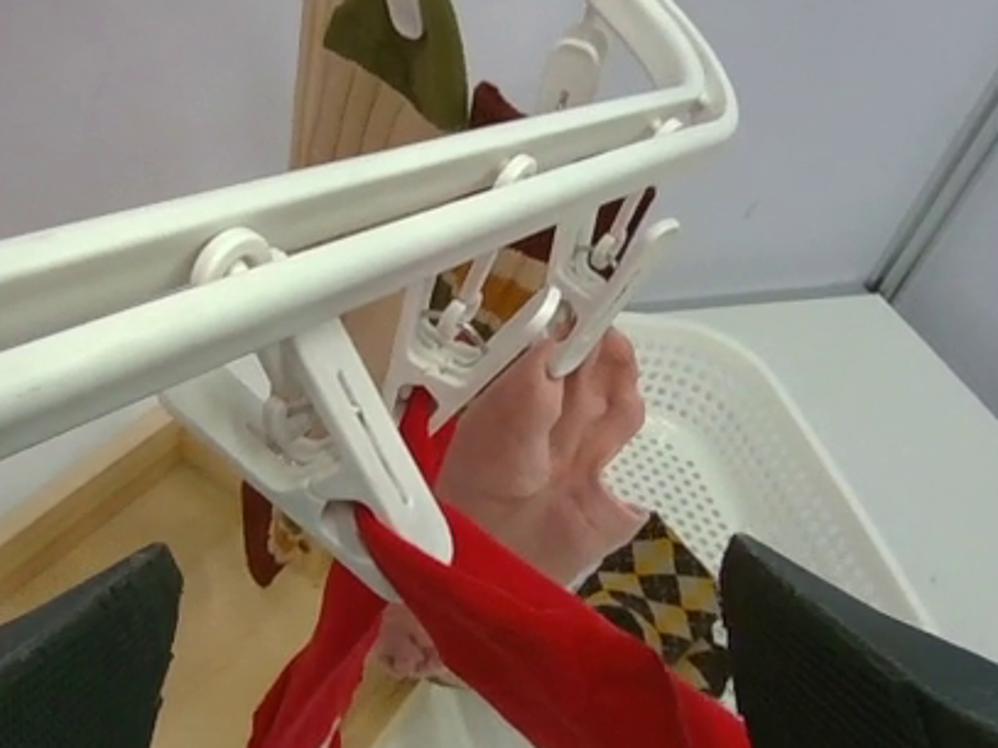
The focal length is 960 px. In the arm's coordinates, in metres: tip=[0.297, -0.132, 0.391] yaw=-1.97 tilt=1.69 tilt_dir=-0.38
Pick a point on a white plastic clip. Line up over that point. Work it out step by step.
White plastic clip: pixel (322, 447)
Where the gripper would land: (434, 586)
Error right in the picture ≈ -0.020 m
Error up in the picture ≈ 0.017 m
Picture right, in the arm's axes = (cos(yaw), sin(yaw)) = (cos(-1.97), sin(-1.97)) = (-0.389, -0.921)
Picture up, in the arm's axes = (-sin(yaw), cos(yaw)) = (0.921, -0.389)
Move = error right × picture right + error up × picture up = -0.020 × (-0.389, -0.921) + 0.017 × (0.921, -0.389) = (0.023, 0.012) m
Goal = tip + move = (0.297, -0.132) + (0.023, 0.012) = (0.320, -0.120) m
Length of the move = √(0.023² + 0.012²) = 0.026 m
Lined up already (within 0.02 m)? 0.026 ≥ 0.02, so no
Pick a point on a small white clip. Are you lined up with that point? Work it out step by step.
Small white clip: pixel (572, 69)
Where the gripper would land: (434, 586)
Error right in the picture ≈ 0.034 m
Error up in the picture ≈ 0.174 m
Picture right, in the arm's axes = (cos(yaw), sin(yaw)) = (cos(-1.97), sin(-1.97)) = (-0.389, -0.921)
Picture up, in the arm's axes = (-sin(yaw), cos(yaw)) = (0.921, -0.389)
Move = error right × picture right + error up × picture up = 0.034 × (-0.389, -0.921) + 0.174 × (0.921, -0.389) = (0.147, -0.099) m
Goal = tip + move = (0.297, -0.132) + (0.147, -0.099) = (0.444, -0.231) m
Length of the move = √(0.147² + (-0.099)²) = 0.177 m
Lined up (within 0.02 m)? 0.177 ≥ 0.02, so no
